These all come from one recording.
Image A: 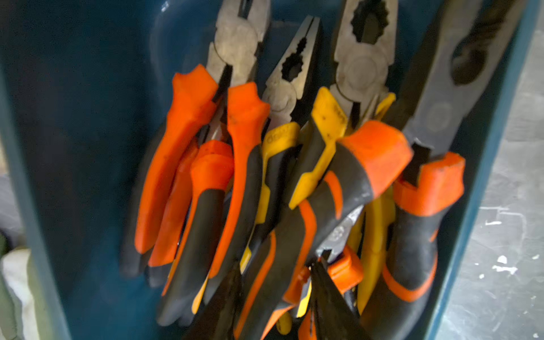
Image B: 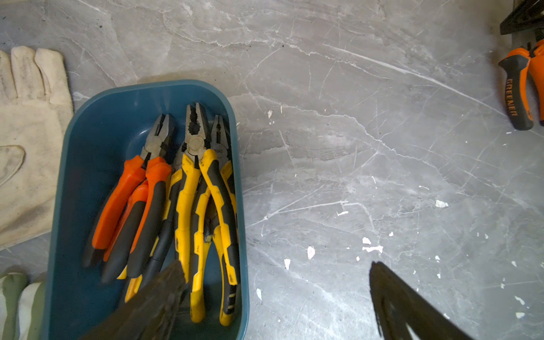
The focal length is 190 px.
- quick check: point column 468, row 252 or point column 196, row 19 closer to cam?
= point column 468, row 252
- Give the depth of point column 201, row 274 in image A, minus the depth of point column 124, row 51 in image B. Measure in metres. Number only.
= -0.184
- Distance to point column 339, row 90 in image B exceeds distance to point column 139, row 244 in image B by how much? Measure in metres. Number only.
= 0.085
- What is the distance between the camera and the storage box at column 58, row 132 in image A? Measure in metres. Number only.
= 0.069
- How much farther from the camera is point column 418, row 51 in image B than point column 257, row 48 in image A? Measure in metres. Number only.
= 0.180
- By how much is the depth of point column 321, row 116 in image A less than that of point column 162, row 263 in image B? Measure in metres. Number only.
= 0.108
